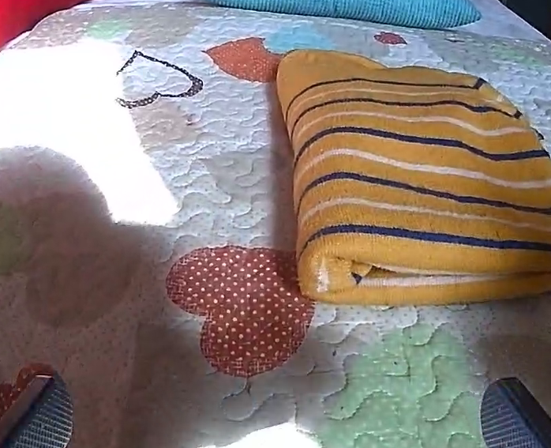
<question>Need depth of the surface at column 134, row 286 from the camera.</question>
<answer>~26.9 centimetres.</answer>
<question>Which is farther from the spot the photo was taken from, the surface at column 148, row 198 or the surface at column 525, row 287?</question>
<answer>The surface at column 148, row 198.</answer>
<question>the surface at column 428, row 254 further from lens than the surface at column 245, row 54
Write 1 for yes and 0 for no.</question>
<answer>0</answer>
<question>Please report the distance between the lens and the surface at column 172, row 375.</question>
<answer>~22.4 centimetres.</answer>
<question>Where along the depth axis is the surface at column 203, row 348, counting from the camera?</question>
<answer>~23.8 centimetres.</answer>
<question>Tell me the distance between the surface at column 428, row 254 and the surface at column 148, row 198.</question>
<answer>~19.5 centimetres.</answer>
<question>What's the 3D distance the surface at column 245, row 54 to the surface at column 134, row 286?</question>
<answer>~36.2 centimetres.</answer>
